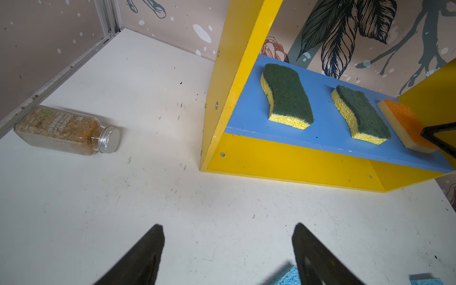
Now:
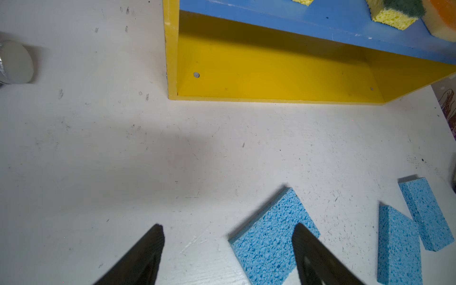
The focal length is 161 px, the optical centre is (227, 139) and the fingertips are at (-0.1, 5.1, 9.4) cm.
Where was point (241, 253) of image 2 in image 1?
out of view
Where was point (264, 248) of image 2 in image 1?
out of view
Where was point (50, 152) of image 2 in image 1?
[113, 203]
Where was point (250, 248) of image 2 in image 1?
out of view
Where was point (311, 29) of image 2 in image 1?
[306, 144]
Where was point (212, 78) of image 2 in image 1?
[234, 157]
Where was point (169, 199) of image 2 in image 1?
[189, 258]
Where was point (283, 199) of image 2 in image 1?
[287, 276]
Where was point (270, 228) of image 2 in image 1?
out of view
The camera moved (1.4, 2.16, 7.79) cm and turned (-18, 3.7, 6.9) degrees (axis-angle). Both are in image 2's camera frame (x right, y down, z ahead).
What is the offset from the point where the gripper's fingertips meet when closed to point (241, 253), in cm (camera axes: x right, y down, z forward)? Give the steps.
Match in image 1: out of view, so can't triangulate
Depth ≈ 19.9 cm
Right of the camera ≈ 1.8 cm
Down from the camera ≈ 13.2 cm
Offset = (right, down, depth) − fingertips = (1.8, 13.2, 19.9) − (-0.1, 5.1, 9.4) = (1.9, 8.1, 10.5) cm
Between the fingers? no
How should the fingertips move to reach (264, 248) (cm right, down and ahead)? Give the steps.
Match in image 1: out of view, so can't triangulate
Depth ≈ 20.9 cm
Right of the camera ≈ 4.9 cm
Down from the camera ≈ 13.4 cm
Offset = (right, down, depth) − fingertips = (4.9, 13.4, 20.9) − (-0.1, 5.1, 9.4) = (5.0, 8.3, 11.5) cm
Between the fingers? no
